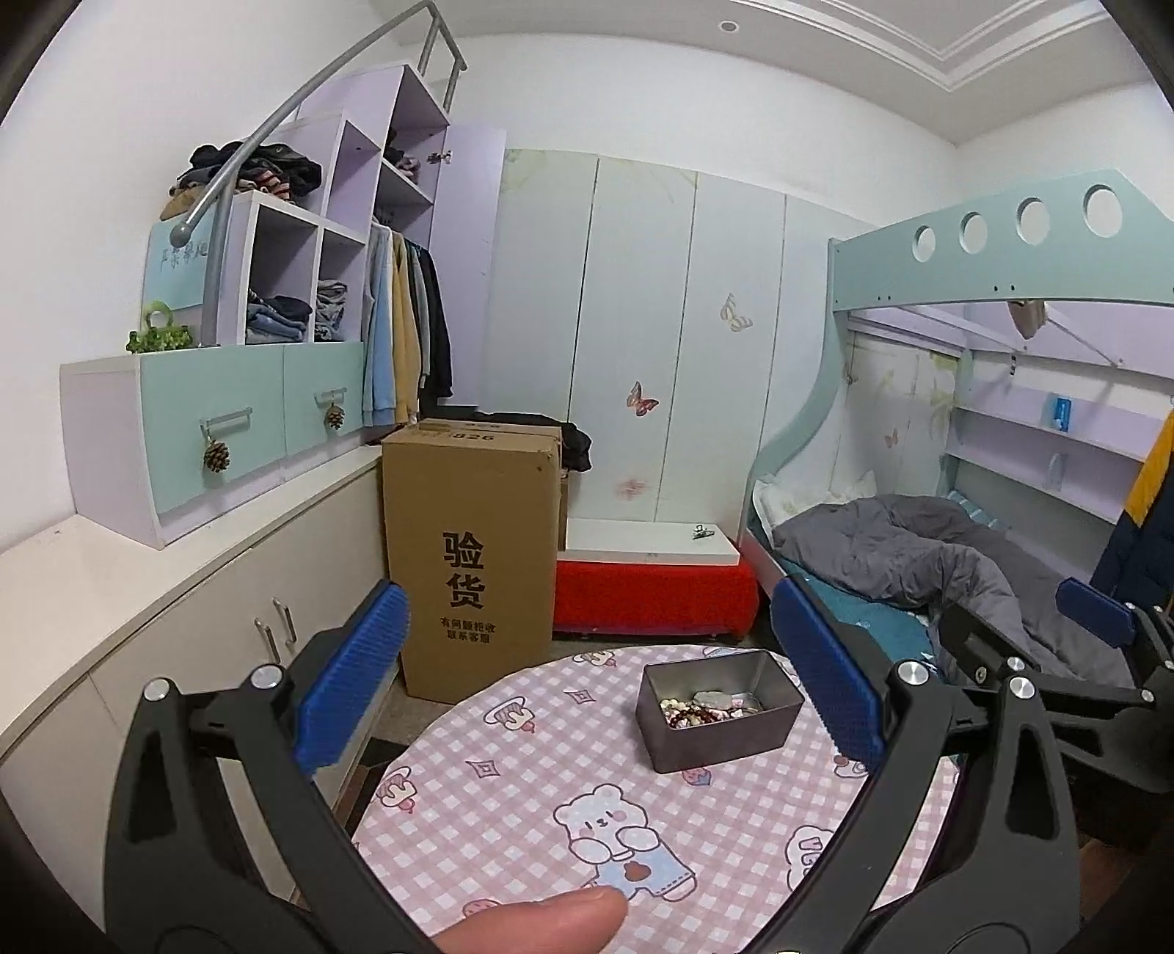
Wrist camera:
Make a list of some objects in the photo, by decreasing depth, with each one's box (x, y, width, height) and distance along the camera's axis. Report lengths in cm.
1. white pillow: [752, 471, 125, 63], 164.2 cm
2. red fabric box: [554, 558, 205, 79], 149.8 cm
3. dark clothes pile: [437, 408, 154, 64], 148.2 cm
4. brown cardboard box: [383, 427, 177, 277], 104.8 cm
5. folded jeans: [247, 310, 58, 31], 64.0 cm
6. dark clothes pile: [175, 141, 147, 59], 58.9 cm
7. brown pine cone: [203, 441, 27, 33], 52.8 cm
8. dark gray rectangular box: [636, 651, 168, 123], 43.1 cm

